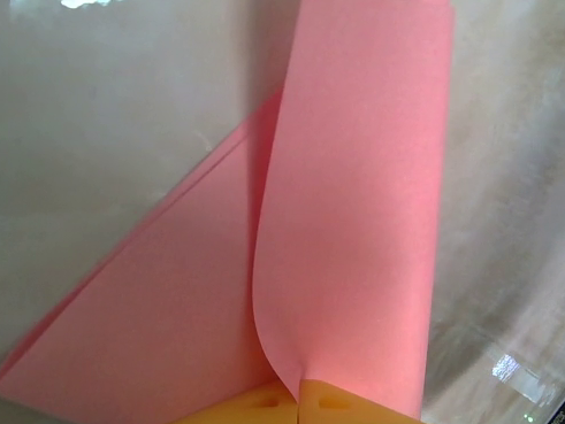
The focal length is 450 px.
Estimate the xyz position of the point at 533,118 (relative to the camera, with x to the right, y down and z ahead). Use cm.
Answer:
(6.4, -2.4, 11.5)

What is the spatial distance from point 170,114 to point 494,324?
156 mm

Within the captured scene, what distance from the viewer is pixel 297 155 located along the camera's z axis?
0.063m

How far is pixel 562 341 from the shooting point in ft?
0.904

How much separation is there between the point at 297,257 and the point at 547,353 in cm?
25.8

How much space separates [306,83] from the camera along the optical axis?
59 mm

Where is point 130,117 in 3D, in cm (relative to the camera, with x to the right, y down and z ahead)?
(-1.6, -1.0, 5.0)

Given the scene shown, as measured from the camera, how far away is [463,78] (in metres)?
0.088

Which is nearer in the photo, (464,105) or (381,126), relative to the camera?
(381,126)

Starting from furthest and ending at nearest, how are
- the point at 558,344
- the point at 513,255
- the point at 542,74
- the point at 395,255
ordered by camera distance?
the point at 558,344 → the point at 513,255 → the point at 542,74 → the point at 395,255

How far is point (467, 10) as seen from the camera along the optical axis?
0.263 feet

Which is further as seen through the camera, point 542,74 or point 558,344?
point 558,344

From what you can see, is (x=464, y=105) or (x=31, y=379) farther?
(x=464, y=105)

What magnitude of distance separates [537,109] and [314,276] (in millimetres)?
82

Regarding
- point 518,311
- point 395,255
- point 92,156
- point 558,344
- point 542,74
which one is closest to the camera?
point 92,156

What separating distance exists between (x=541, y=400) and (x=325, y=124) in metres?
0.359

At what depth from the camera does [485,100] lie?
96mm

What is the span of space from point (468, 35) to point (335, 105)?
0.039 metres

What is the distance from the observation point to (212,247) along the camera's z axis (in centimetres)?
6.2

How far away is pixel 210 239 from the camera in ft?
0.200

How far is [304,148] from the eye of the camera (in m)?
0.063

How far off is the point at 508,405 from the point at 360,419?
22.7 centimetres

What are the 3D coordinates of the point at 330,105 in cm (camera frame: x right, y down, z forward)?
(0.7, -1.4, 6.1)
